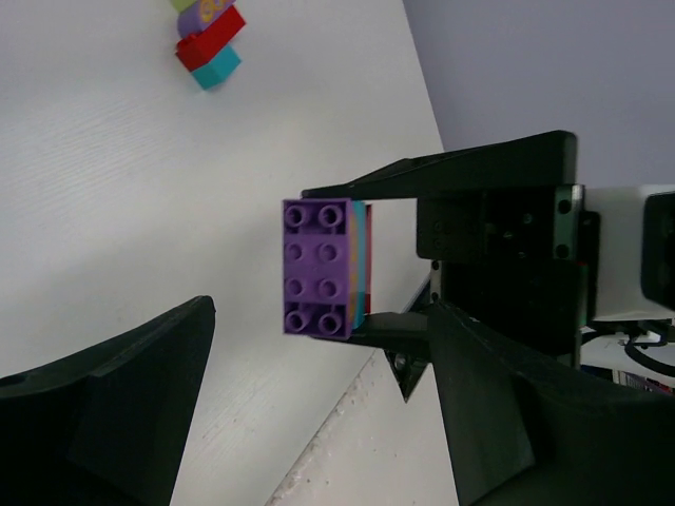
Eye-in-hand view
Coming at the purple brick at 320,292 from the same side as the red lego at 197,47: is that the right or left in the camera image?
Answer:
Left.
Facing the lens head-on, would the red lego at 197,47 be off to your left or right?
Answer:
Right.
Starting a slow upward pan at the bottom of the picture, which would a viewer see before the other: the purple brick at 320,292 or the red lego at 197,47?
Answer:
The purple brick.
